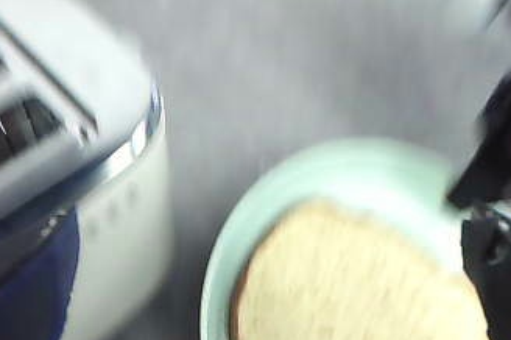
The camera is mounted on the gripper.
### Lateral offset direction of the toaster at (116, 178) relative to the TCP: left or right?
Left

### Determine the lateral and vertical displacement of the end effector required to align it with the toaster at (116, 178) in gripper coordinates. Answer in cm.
Left: 7.6 cm, down: 9.0 cm

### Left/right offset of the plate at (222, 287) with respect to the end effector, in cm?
Left: 3.5 cm

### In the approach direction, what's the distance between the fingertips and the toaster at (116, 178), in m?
0.188 m

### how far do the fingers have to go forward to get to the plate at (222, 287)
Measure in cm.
28.4 cm

